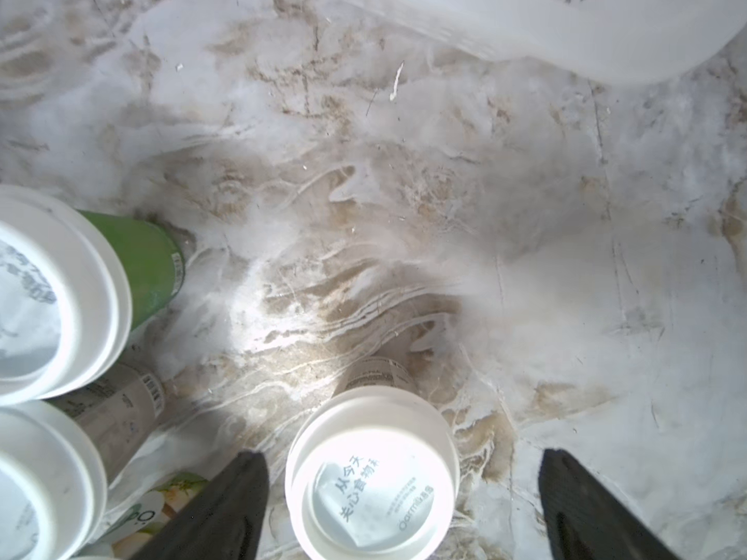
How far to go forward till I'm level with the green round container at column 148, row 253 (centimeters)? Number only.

8.3

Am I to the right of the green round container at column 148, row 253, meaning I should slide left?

Yep

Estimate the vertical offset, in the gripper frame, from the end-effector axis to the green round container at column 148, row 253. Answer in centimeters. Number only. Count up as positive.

2.3

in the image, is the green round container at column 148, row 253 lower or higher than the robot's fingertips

Higher

